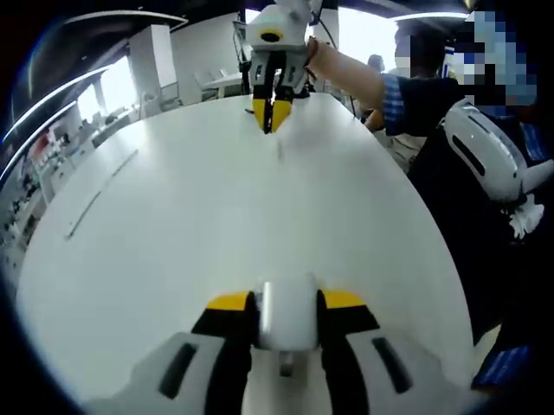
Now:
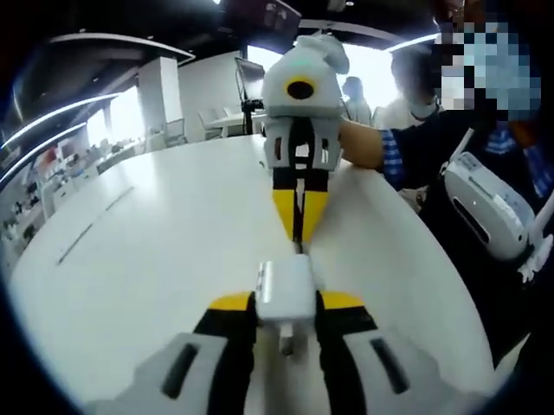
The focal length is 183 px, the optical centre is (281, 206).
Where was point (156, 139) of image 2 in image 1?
[150, 105]
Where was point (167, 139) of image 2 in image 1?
[162, 103]
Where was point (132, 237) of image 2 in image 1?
[140, 195]
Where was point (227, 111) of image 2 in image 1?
[223, 72]
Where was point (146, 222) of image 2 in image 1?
[153, 180]
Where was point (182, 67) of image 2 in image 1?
[174, 32]
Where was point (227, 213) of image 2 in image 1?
[229, 166]
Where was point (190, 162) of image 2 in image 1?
[189, 123]
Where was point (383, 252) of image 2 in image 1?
[369, 201]
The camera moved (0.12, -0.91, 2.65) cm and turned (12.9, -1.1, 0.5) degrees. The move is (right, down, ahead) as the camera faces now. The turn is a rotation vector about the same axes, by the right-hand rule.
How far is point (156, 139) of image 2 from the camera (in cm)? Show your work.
Match in image 1: (150, 105)
Lens distortion: too large to triangulate
Estimated depth ≈ 264.6 cm
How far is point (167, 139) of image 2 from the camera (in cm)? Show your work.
Match in image 1: (162, 103)
Lens distortion: too large to triangulate
Estimated depth ≈ 290.6 cm
